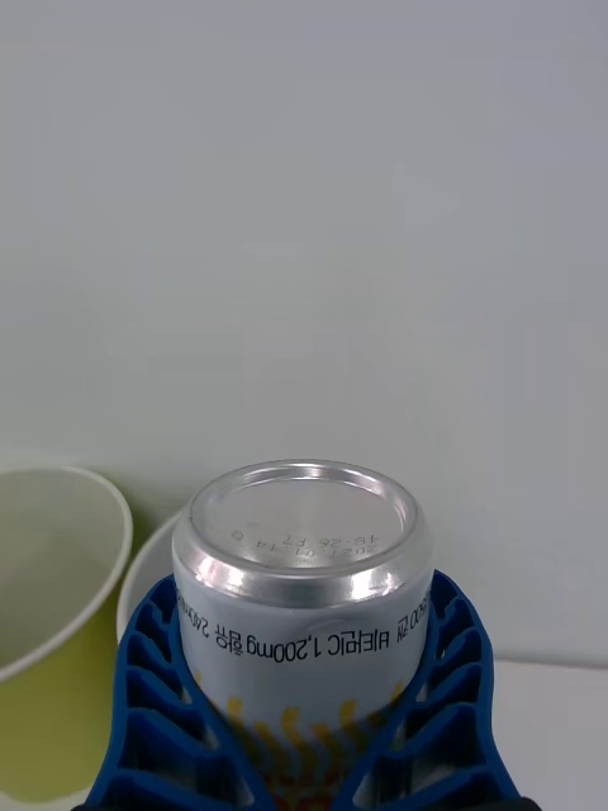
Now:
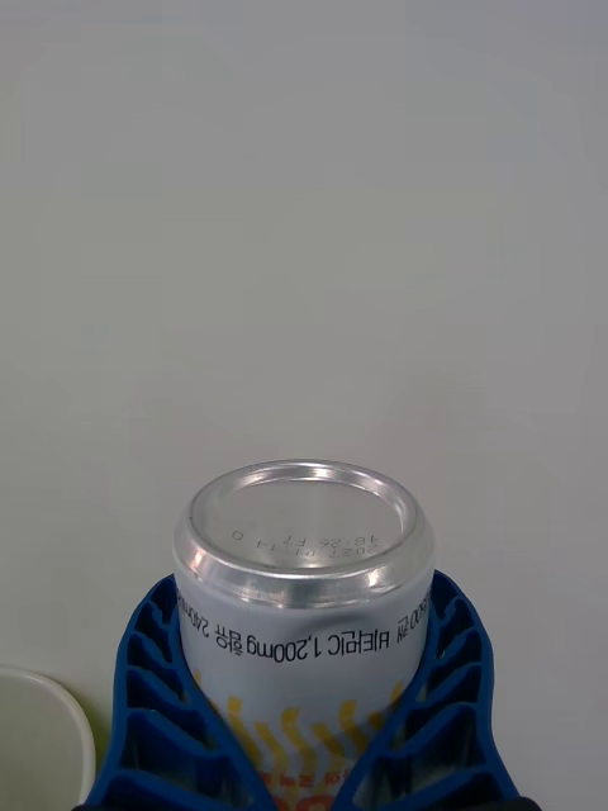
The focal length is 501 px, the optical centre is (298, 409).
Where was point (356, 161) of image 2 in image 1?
[289, 68]
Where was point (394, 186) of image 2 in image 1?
[318, 89]
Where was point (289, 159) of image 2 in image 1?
[238, 64]
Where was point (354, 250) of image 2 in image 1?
[290, 140]
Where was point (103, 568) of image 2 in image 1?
[119, 392]
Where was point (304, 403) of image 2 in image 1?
[260, 257]
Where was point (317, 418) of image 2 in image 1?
[270, 268]
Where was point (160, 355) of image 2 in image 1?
[149, 226]
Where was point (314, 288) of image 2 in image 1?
[263, 170]
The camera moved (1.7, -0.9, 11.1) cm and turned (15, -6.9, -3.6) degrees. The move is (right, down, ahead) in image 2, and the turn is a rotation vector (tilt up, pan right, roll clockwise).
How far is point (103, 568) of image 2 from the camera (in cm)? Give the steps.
Same point in image 1: (119, 392)
Lens distortion: small
Corrected for the turn = (119, 392) rotated by (-15, 6.9, 3.6) degrees = (179, 514)
Disparity in x = 179 − 103 = 76 px
Pixels from centre = 179 − 298 = -119 px
Depth = (focal length × move right − pixels from centre × move ahead) / disparity = (501 × 1.7 − (-119) × 11.1) / 76 = (851.7 − (-1320.9)) / 76 = 2172.6 / 76 = 28.6 cm
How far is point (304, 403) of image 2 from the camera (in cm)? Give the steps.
Same point in image 1: (260, 257)
Lens distortion: small
Corrected for the turn = (260, 257) rotated by (-15, 6.9, 3.6) degrees = (326, 393)
Disparity in x = 326 − 304 = 22 px
Pixels from centre = 326 − 298 = 28 px
Depth = (focal length × move right − pixels from centre × move ahead) / disparity = (501 × 1.7 − 28 × 11.1) / 22 = (851.7 − 310.8) / 22 = 540.9 / 22 = 24.6 cm
